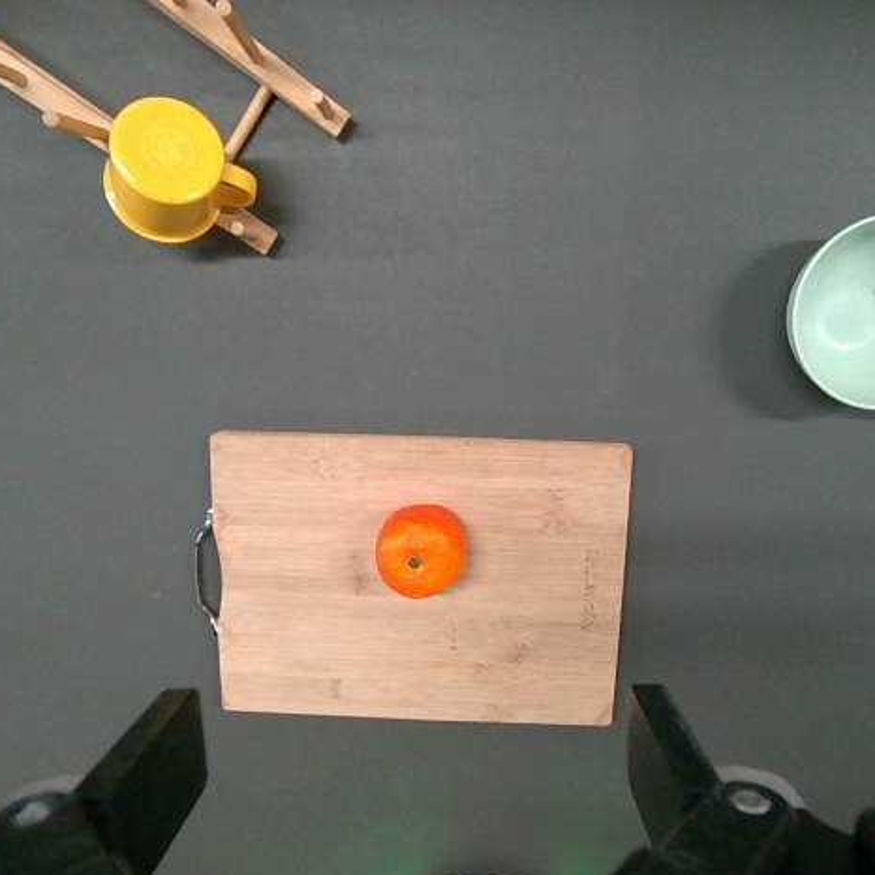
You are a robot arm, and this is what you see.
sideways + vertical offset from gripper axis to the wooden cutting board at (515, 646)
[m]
right: 0.052 and down: 0.131

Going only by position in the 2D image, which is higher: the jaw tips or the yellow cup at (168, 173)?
the yellow cup at (168, 173)

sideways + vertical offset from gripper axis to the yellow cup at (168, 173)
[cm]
left: 17.3 and up: 21.3

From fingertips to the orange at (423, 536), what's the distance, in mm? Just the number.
365

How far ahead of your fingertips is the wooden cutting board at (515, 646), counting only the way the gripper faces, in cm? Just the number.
42.7

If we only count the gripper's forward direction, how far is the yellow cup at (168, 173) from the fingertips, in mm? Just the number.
303

